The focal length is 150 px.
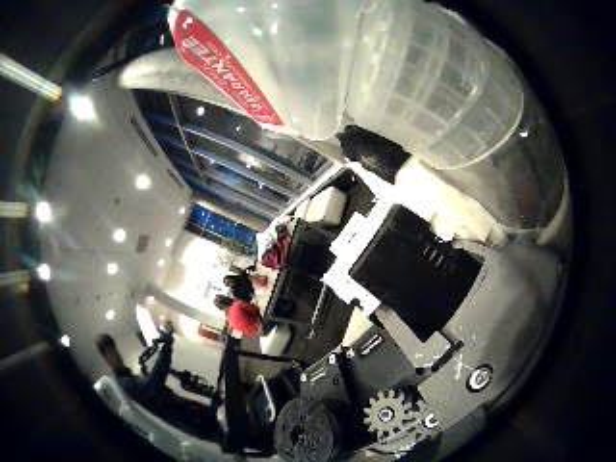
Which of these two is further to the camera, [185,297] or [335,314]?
[185,297]

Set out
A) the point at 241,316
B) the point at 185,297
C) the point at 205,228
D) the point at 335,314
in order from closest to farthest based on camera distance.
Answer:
the point at 335,314 < the point at 241,316 < the point at 185,297 < the point at 205,228

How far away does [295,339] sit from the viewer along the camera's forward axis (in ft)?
4.785

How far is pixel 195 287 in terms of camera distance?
4.584 metres

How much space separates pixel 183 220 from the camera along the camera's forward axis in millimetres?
4743

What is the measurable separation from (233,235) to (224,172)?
276.3 centimetres

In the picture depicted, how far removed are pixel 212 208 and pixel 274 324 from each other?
495.9 centimetres

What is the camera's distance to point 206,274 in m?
4.974

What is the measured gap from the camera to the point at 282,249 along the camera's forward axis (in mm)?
1309

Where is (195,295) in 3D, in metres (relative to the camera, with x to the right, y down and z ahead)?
(-4.394, 2.663, 4.473)

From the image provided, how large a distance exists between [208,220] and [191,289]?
9.666 feet

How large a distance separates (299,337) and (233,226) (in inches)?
215.30

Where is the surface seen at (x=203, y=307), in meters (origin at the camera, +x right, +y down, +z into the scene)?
(-4.073, 3.102, 4.448)

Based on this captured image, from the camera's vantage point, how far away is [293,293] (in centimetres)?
212.0

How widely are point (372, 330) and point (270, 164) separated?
3.053 meters

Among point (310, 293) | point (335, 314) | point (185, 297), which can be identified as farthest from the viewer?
point (185, 297)

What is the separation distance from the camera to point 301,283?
206.4cm

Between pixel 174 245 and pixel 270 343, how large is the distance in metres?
5.881

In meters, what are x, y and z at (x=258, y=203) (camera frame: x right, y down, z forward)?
(-1.704, -0.866, 4.935)

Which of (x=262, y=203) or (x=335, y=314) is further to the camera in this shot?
(x=262, y=203)

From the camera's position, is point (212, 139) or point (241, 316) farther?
point (212, 139)

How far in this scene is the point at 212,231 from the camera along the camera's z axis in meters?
5.518

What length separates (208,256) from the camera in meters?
5.213
